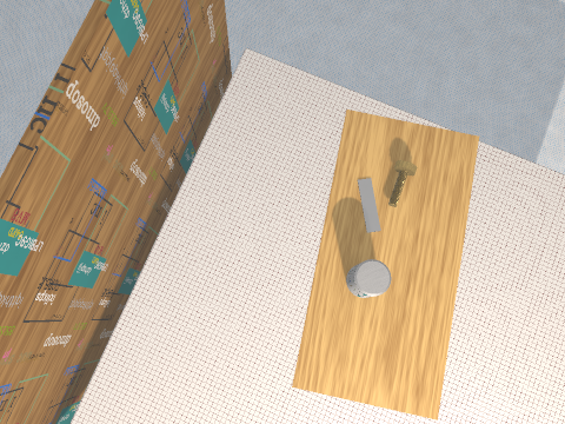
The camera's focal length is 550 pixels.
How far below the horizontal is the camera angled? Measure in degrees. 79 degrees
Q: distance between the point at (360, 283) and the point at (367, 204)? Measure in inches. 9 in
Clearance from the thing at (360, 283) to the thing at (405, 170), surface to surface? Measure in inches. 6 in
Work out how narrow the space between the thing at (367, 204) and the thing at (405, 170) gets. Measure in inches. 1 in
